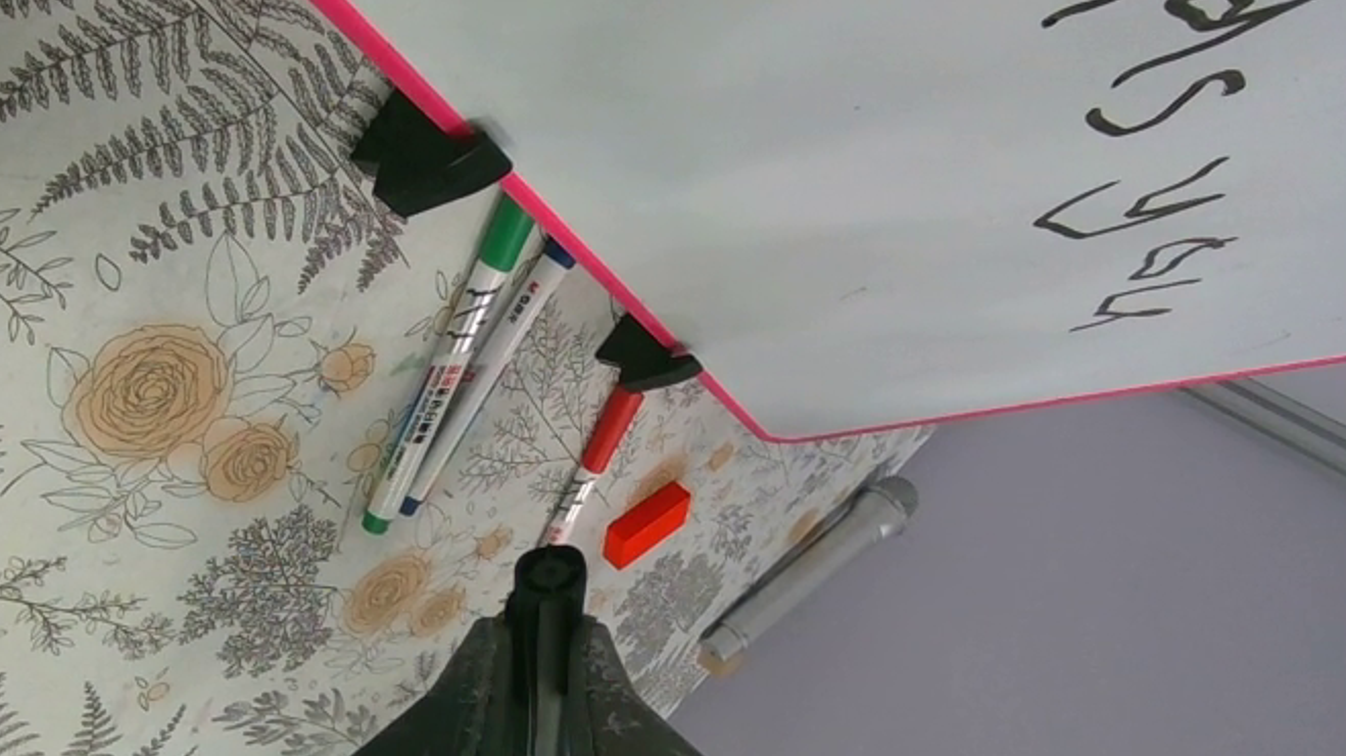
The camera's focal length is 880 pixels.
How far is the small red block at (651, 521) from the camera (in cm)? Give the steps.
Real size ≈ 5.6 cm
Edge pixels: (604, 556), (688, 495)
Size in the image = √((688 - 604)² + (556 - 495)²) = 104 px
Depth = focal length · real size / size in the image = 880 · 5.6 / 104 = 47.4 cm
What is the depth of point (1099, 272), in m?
0.282
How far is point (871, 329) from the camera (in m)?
0.325
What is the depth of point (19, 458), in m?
0.202
